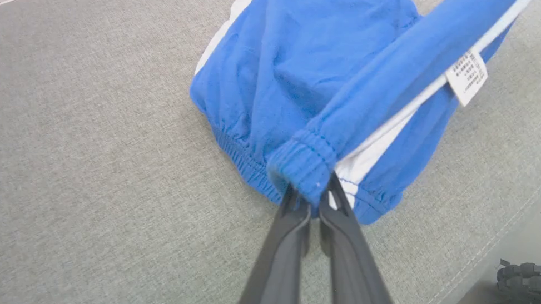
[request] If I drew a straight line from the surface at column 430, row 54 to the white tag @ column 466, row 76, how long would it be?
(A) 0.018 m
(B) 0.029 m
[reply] (B) 0.029 m
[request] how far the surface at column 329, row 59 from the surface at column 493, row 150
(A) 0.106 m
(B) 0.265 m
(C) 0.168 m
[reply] (C) 0.168 m
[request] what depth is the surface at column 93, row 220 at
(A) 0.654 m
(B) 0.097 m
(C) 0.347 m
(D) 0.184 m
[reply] (D) 0.184 m
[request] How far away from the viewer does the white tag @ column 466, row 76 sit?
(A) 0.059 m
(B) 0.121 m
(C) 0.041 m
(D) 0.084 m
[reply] (B) 0.121 m
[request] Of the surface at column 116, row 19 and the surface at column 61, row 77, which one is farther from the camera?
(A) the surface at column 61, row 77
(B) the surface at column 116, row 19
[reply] (B) the surface at column 116, row 19
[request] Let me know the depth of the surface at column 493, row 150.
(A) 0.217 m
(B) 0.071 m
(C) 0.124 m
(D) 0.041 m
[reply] (A) 0.217 m
